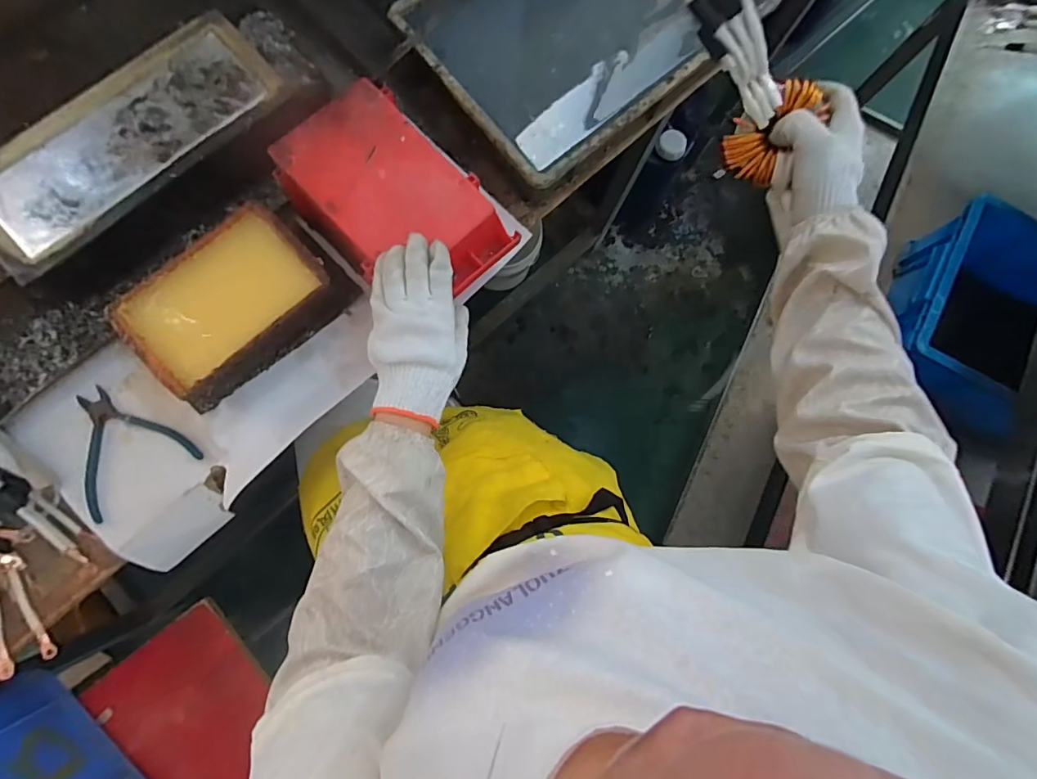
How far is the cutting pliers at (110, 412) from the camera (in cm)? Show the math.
Opposite edges: (92, 520), (201, 450)
True size across the view ≈ 14.6 cm
Apparent size = √((201 − 92)² + (520 − 450)²) = 130 px
Focal length ≈ 490 px
Depth = focal length × true size / apparent size = 490 × 14.6 / 130 = 55.0 cm
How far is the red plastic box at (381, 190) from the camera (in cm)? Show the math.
Opposite edges: (309, 117), (478, 290)
True size across the view ≈ 25.9 cm
Apparent size = √((478 − 309)² + (290 − 117)²) = 242 px
Depth = focal length × true size / apparent size = 490 × 25.9 / 242 = 52.4 cm
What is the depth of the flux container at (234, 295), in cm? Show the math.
Opposite edges: (151, 372), (318, 245)
True size across the view ≈ 23.8 cm
Apparent size = √((318 − 151)² + (372 − 245)²) = 210 px
Depth = focal length × true size / apparent size = 490 × 23.8 / 210 = 55.5 cm
